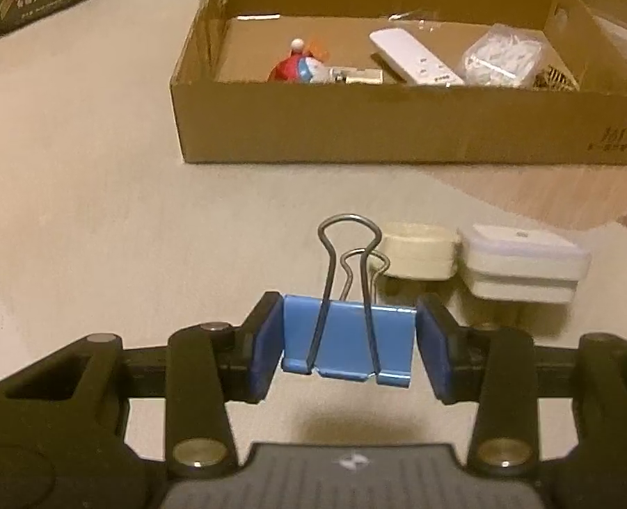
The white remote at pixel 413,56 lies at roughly 15.2 in from the camera.
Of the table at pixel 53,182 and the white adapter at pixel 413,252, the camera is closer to the white adapter.
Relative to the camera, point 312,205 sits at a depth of 12.3 in.
